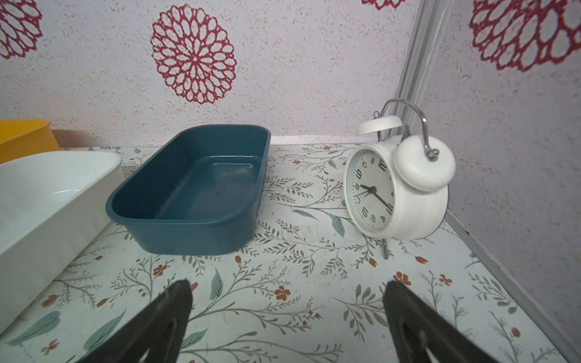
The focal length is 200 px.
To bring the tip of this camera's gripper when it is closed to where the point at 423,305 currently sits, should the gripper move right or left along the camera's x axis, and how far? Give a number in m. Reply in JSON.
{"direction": "right", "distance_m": 0.050}

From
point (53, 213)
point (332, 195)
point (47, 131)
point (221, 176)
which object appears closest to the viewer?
point (53, 213)

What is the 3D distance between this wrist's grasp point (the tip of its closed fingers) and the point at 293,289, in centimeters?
12.9

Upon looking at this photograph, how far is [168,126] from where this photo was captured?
1.627ft

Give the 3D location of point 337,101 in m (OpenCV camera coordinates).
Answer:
(0.117, -0.168, 0.479)

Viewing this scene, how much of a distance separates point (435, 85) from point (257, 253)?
1.424 ft

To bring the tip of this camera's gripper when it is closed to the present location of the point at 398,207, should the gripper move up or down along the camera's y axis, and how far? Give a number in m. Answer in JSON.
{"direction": "up", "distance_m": 0.025}

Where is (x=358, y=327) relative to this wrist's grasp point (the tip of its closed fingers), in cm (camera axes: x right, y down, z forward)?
(6.4, 7.6, 8.9)

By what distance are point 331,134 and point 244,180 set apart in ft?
0.89

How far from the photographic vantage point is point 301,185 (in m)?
0.35

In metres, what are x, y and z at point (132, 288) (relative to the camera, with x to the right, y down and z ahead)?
(-0.162, 0.107, 0.211)

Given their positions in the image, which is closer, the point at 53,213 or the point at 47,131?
the point at 53,213

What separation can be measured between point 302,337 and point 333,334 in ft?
0.09

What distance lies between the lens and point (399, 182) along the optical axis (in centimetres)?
18.9

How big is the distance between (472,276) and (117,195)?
15.64 inches

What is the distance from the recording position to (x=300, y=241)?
257 mm

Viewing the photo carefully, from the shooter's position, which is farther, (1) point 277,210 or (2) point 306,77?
(2) point 306,77

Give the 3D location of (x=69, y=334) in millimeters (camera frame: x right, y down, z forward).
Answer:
(-193, 129, 179)

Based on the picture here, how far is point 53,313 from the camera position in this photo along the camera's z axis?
192mm

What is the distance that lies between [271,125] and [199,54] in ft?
0.66

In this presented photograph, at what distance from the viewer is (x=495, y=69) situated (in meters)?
0.28

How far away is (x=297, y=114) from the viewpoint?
49.3 cm

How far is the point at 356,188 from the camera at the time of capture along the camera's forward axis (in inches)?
10.68

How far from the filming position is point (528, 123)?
247mm

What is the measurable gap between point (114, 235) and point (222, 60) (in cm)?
35.6

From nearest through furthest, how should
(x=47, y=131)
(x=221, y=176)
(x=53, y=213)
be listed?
(x=53, y=213), (x=221, y=176), (x=47, y=131)

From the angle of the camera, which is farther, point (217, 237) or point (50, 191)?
point (50, 191)
